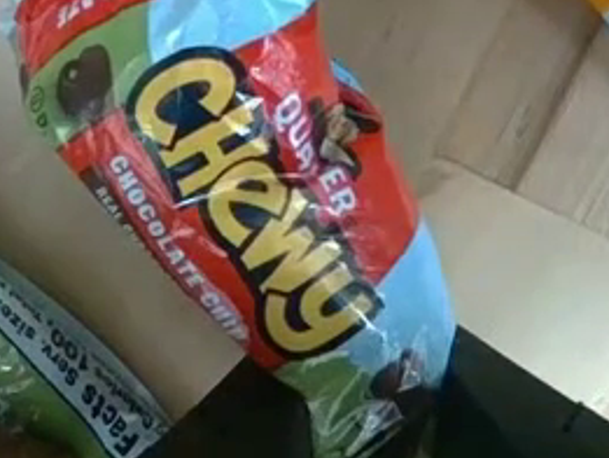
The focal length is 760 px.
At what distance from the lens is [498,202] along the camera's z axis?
0.10 meters

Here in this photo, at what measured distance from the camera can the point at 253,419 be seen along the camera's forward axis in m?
0.07

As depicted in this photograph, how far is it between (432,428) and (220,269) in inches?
1.28

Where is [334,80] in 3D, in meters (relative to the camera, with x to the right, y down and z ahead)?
(0.003, -0.016, 0.081)

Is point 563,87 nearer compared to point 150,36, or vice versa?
point 150,36

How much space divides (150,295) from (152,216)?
0.104 ft

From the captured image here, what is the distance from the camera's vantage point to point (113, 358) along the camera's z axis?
0.322 ft

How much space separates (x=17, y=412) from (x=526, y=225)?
0.07 m

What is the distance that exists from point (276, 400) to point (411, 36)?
48 millimetres

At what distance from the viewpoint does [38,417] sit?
0.284 ft

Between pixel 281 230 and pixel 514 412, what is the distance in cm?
2.9

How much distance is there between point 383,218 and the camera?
81mm

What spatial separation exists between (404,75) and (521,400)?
0.04 m

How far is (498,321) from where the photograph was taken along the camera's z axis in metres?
0.11

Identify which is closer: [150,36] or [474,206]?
[150,36]

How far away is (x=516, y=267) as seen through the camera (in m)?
0.11

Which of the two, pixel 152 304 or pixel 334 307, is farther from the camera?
pixel 152 304

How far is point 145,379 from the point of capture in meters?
0.11

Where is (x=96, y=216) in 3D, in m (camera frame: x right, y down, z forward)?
(-0.028, -0.002, 0.101)

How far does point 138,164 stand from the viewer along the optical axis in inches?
2.91

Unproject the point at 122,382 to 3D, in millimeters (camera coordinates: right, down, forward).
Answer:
(-23, 19, 96)
